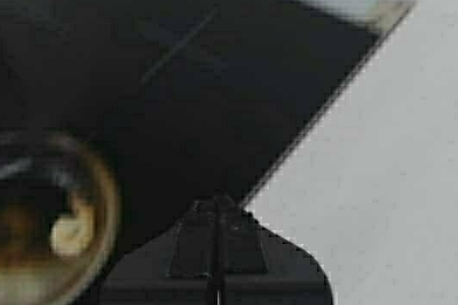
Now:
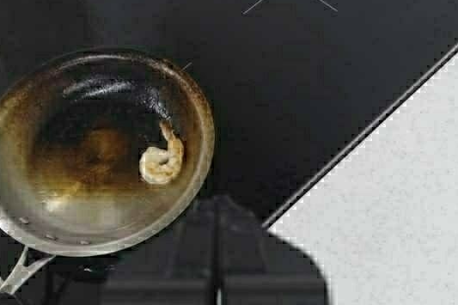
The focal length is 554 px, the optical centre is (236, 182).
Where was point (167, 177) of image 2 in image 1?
[79, 247]
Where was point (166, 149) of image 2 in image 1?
[76, 218]
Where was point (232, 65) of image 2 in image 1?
[134, 131]
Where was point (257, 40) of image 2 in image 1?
[156, 104]
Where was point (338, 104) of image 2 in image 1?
[236, 156]
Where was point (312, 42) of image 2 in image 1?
[208, 100]
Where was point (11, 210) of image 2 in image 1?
out of view
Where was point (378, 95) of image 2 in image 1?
[272, 143]
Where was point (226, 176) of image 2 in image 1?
[135, 238]
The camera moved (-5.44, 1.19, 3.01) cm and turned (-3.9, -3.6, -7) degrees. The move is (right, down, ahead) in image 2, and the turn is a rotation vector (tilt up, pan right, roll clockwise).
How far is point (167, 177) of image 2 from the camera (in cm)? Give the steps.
In image 1: (79, 247)
Lens distortion: small
Corrected for the turn = (79, 247) rotated by (3.9, 3.6, 7) degrees = (112, 191)
Parallax in x = 112 − 167 = -55 px
Pixels from centre = 112 − 236 = -124 px
Depth = (focal length × move right − pixels from centre × move ahead) / parallax = (554 × (-5.44) − (-124) × 3.01) / (-55) = (-3013.76 − (-373.24)) / (-55) = -2640.52 / (-55) = 48.0 cm
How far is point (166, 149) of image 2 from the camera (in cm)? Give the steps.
In image 1: (76, 218)
Lens distortion: small
Corrected for the turn = (76, 218) rotated by (3.9, 3.6, 7) degrees = (112, 163)
Parallax in x = 112 − 166 = -54 px
Pixels from centre = 112 − 236 = -124 px
Depth = (focal length × move right − pixels from centre × move ahead) / parallax = (554 × (-5.44) − (-124) × 3.01) / (-54) = (-3013.76 − (-373.24)) / (-54) = -2640.52 / (-54) = 48.9 cm
